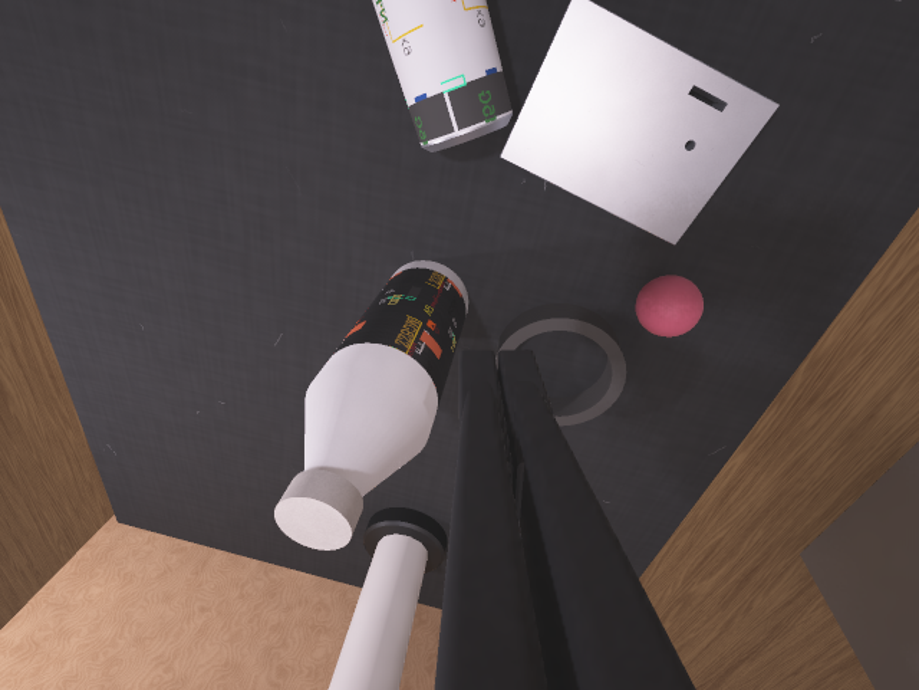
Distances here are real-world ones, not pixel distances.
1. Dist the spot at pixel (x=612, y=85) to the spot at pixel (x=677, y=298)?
4.9 inches.
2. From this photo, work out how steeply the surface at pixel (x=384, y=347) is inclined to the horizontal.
90 degrees.
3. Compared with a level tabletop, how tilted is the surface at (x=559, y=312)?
88 degrees.
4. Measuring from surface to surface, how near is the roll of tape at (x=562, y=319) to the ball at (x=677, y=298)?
0.8 inches.
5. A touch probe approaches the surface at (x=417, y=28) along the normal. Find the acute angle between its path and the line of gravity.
11 degrees.
